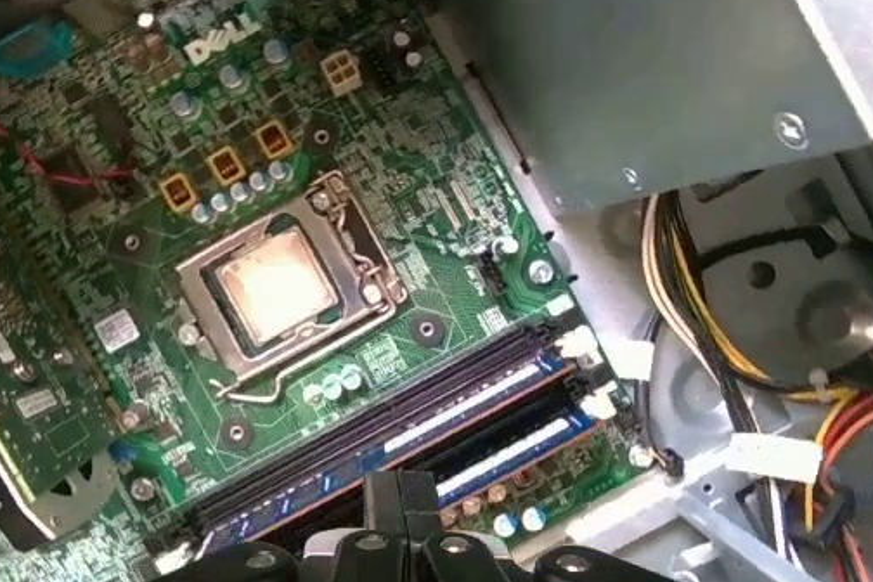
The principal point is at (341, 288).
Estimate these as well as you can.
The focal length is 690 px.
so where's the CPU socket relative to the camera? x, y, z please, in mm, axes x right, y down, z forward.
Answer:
(-14, -2, 231)
